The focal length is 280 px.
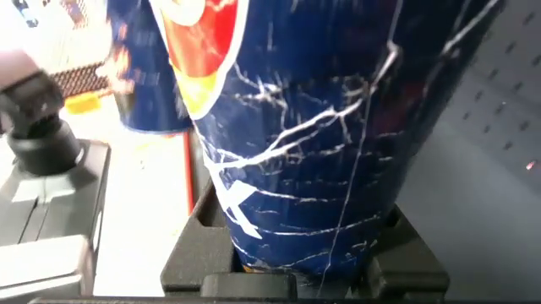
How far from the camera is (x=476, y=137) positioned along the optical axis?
0.30m

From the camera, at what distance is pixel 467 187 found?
0.27 m

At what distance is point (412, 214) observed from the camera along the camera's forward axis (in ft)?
0.81

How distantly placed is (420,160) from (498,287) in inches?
5.16

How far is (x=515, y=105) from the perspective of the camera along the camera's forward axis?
0.26 metres

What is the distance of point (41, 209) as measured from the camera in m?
0.39

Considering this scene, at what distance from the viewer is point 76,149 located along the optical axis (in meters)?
0.43

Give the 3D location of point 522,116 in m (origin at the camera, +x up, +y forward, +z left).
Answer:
(0.033, 0.253, -0.235)

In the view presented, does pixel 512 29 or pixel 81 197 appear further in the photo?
pixel 81 197

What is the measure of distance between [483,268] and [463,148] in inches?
5.65

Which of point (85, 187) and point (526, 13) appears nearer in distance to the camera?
point (526, 13)

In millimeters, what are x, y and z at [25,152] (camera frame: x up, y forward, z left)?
(-2, 383, 340)

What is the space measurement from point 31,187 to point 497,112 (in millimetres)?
599

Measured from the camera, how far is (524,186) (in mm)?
260

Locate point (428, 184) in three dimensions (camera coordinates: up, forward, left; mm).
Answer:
(-33, 271, -158)

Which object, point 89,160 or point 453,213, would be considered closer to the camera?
point 453,213

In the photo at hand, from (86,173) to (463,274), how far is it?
1.611ft

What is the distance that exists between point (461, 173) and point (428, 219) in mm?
75

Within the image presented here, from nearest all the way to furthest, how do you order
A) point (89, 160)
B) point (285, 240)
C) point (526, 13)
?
point (285, 240)
point (526, 13)
point (89, 160)

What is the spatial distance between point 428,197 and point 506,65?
5.71 inches

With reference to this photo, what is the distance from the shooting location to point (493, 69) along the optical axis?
0.27 metres

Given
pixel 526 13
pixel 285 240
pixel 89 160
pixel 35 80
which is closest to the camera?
pixel 285 240

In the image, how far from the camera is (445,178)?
0.28m
